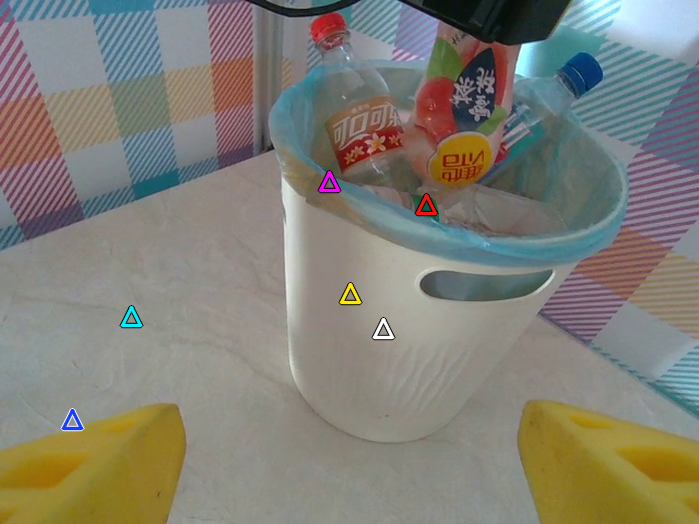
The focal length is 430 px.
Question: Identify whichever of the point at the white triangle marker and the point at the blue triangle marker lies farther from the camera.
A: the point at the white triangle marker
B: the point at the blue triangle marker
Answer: B

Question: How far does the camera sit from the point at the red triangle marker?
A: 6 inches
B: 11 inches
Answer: B

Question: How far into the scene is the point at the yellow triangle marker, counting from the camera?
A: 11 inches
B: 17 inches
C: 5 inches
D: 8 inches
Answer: A

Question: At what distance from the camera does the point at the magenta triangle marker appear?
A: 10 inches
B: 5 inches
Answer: A

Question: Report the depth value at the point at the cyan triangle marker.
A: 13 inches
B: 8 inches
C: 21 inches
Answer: C

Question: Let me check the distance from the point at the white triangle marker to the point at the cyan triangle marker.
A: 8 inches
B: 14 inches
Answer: B

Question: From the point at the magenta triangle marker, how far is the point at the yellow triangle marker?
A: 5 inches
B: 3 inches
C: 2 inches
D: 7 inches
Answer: B

